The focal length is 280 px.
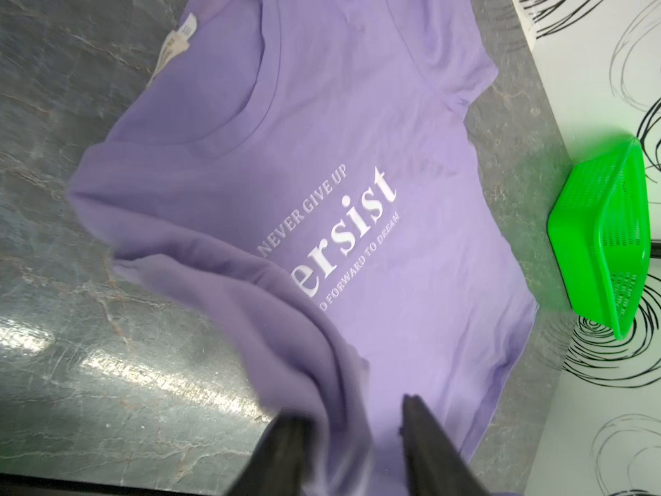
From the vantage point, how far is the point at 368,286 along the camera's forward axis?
1.018 feet

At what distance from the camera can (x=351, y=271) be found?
11.66 inches

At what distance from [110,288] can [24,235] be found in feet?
0.169

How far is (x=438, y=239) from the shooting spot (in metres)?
0.363

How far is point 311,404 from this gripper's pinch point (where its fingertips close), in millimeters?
21

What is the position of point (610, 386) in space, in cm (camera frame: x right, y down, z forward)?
(67.2, 31.1, 60.4)

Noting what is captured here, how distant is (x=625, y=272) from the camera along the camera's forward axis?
0.639 m

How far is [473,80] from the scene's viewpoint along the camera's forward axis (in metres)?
0.369

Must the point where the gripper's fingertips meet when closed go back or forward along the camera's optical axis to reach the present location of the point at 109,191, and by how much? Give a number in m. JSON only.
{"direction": "forward", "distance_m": 0.098}

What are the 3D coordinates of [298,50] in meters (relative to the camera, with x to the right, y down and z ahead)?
(-0.026, -0.160, 0.246)

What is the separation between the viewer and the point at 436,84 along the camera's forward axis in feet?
1.092

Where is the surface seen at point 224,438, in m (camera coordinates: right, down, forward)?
(-0.092, 0.157, 0.251)

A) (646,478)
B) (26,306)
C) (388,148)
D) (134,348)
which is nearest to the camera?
(26,306)

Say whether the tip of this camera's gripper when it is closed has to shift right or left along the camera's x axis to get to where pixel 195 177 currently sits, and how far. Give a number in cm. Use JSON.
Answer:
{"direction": "left", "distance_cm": 10.8}

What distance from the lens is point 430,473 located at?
0.061 metres

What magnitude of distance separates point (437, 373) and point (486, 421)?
16.3cm

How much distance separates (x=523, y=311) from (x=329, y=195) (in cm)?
46.7

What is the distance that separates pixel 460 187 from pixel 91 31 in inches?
15.16

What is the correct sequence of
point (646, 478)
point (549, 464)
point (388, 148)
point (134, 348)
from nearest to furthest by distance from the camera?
point (134, 348) → point (388, 148) → point (646, 478) → point (549, 464)

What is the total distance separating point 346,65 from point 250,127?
0.381 feet

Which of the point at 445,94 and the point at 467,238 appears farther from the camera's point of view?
the point at 467,238

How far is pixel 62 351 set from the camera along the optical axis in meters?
0.196

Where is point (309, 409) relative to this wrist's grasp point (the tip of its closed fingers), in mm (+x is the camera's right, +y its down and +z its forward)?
(-16, 4, 8)

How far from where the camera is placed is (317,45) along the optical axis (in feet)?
0.832

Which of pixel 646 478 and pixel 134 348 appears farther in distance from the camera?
pixel 646 478

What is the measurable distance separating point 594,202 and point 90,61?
2.240 feet

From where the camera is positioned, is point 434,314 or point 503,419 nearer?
point 434,314
